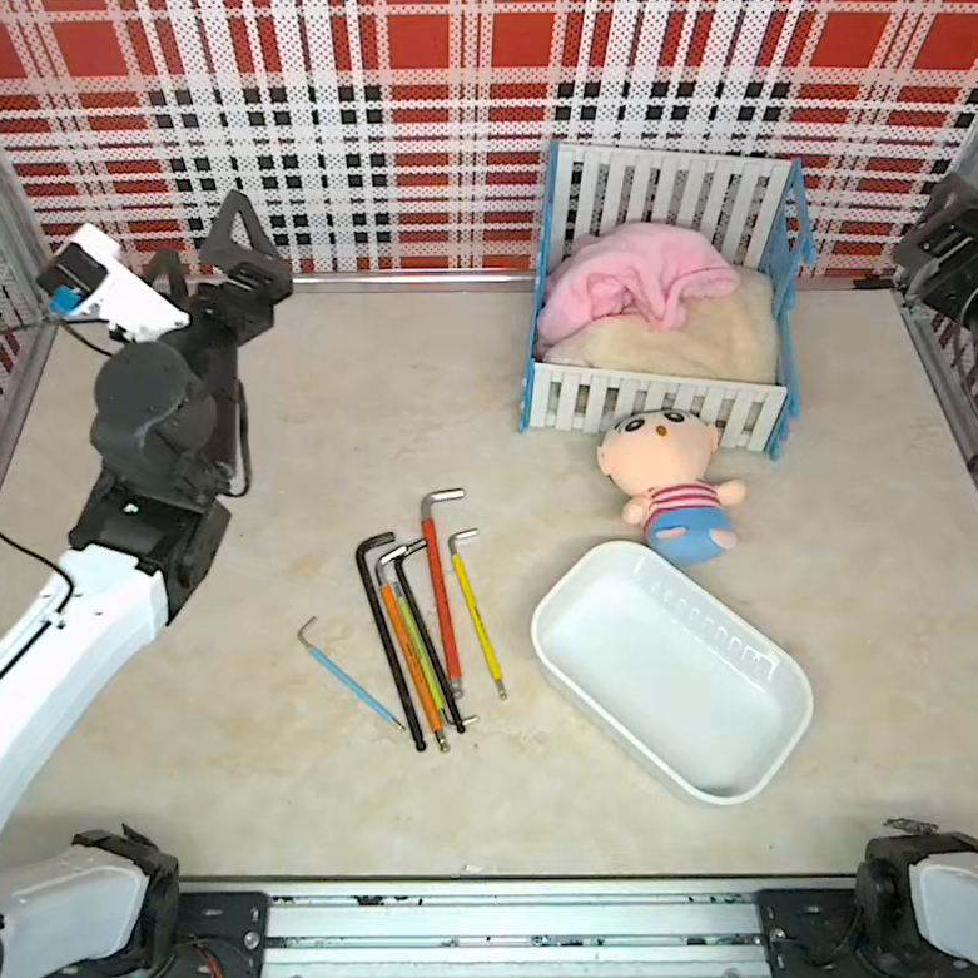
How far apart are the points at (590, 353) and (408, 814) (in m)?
0.497
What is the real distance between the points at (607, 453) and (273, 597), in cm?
38.2
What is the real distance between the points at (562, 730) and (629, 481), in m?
0.258
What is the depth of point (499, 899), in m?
0.781
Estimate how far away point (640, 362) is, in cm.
101.1
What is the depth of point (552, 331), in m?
1.075
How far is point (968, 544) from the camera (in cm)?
98.9
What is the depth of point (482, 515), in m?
1.013
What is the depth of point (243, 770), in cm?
84.0
